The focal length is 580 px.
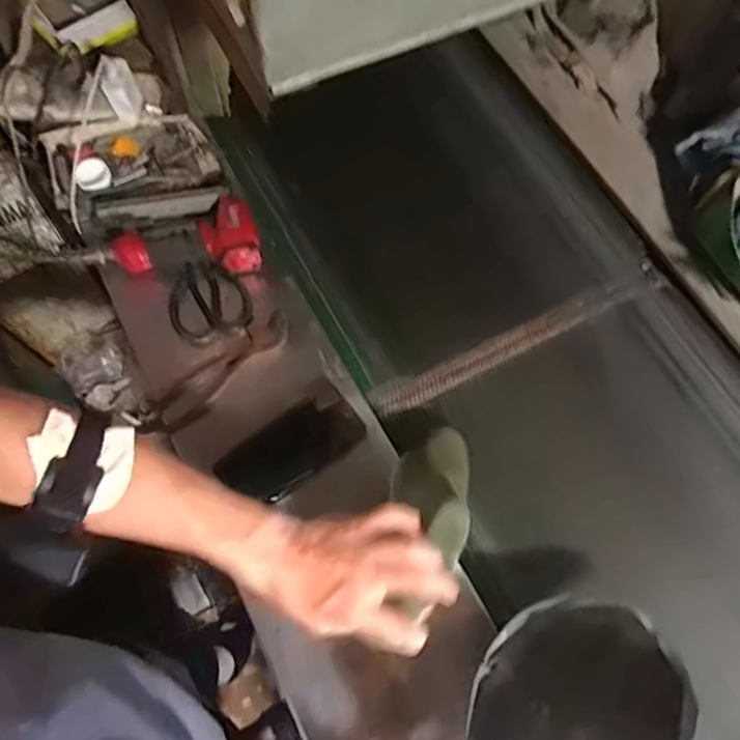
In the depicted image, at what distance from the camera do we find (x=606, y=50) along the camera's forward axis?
3.089ft

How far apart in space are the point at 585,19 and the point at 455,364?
2.329 feet

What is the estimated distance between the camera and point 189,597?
4.412 ft

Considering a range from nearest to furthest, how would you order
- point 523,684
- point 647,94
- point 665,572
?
point 523,684 < point 665,572 < point 647,94

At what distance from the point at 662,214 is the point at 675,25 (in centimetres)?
29.2

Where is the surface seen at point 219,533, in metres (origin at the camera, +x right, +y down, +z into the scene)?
(-0.115, 0.124, 0.442)

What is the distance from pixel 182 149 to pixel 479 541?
2.399ft

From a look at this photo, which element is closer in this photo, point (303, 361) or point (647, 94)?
point (303, 361)

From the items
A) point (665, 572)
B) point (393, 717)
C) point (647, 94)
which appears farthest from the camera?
point (647, 94)

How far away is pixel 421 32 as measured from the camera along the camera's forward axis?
16.42 inches

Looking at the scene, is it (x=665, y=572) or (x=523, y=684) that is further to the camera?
(x=665, y=572)

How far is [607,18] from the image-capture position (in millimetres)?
1007

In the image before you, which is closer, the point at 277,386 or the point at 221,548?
the point at 221,548

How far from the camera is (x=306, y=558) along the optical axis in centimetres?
46.2

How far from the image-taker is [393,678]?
2.011ft

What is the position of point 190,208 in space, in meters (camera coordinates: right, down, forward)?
(-0.257, -0.230, 0.831)

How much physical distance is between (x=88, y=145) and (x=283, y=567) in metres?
0.747

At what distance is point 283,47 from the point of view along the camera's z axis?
14.60 inches

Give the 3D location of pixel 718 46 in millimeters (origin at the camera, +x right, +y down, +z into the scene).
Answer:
(506, -470, 844)

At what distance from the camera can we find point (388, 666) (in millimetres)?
619

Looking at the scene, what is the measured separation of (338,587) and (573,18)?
1.041m

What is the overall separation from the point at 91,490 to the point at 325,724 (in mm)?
358

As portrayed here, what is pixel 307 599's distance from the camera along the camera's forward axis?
0.452 meters
